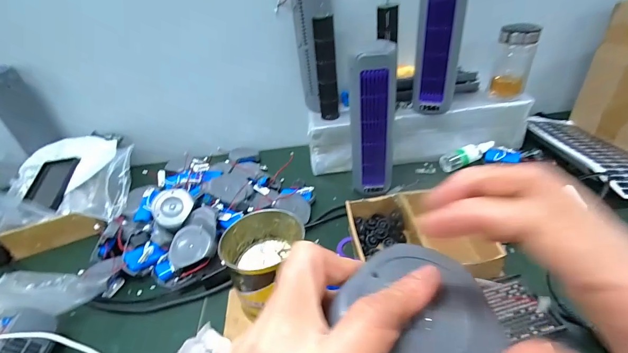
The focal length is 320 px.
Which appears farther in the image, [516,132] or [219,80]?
[219,80]

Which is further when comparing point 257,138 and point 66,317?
point 257,138

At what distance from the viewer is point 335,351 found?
12.5 centimetres

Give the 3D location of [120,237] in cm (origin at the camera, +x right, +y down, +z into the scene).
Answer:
(-35.9, 11.3, 58.8)

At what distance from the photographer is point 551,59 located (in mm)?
1230

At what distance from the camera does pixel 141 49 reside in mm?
1133

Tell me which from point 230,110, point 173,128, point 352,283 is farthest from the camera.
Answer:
point 230,110

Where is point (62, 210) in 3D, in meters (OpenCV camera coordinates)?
(-0.507, 0.068, 0.640)

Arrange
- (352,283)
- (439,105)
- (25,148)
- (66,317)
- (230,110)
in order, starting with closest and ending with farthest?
(352,283) → (66,317) → (439,105) → (25,148) → (230,110)

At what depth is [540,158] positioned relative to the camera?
2.290ft

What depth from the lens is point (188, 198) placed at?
0.59 metres

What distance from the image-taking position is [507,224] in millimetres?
116

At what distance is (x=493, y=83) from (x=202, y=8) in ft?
3.68

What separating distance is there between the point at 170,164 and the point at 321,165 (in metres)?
0.39

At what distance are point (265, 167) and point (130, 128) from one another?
67.2 centimetres

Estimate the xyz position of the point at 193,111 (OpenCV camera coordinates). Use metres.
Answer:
(-0.521, -0.281, 1.368)

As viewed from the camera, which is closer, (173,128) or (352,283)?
(352,283)

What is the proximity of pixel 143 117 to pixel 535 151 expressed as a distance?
124.6cm

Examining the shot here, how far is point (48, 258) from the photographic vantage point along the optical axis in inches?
25.56

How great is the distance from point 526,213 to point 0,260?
0.84m

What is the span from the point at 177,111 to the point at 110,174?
0.72 meters

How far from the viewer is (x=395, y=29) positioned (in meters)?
0.63

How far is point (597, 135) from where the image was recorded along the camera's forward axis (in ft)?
2.50
